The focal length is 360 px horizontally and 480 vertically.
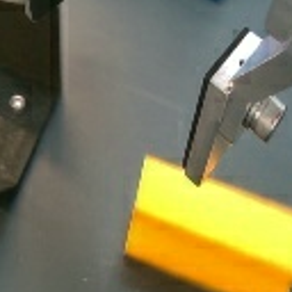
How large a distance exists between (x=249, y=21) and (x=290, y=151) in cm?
11.3

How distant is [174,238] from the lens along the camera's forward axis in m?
0.211

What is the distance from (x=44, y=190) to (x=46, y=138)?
0.033 metres

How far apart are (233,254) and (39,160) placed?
13.8 centimetres

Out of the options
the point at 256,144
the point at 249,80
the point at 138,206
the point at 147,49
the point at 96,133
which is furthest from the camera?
the point at 147,49

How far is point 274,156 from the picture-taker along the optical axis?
287mm

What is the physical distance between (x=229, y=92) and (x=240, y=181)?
0.172 metres

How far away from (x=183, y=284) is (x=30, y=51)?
0.530 ft

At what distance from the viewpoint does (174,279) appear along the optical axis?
0.230m

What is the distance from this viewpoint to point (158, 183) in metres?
0.202

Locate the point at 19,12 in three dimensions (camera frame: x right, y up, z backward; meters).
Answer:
(-0.087, 0.069, -0.234)

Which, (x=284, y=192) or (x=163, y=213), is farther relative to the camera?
(x=284, y=192)

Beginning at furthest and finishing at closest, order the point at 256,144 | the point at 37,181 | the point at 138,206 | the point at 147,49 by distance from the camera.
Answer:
the point at 147,49 > the point at 256,144 > the point at 37,181 > the point at 138,206

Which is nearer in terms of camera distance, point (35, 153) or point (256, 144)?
point (35, 153)

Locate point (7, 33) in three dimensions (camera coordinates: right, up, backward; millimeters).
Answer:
(-101, 62, -249)

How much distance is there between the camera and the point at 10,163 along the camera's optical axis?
0.777ft

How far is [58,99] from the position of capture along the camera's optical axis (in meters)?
0.275

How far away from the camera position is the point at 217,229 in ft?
0.642

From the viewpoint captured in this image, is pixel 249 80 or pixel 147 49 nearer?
pixel 249 80

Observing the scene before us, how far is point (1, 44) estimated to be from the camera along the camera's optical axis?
0.847 feet

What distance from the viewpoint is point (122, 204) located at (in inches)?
9.69

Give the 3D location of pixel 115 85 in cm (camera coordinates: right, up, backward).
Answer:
(-2.6, 3.7, -29.2)

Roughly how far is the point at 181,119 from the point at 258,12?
0.140 meters
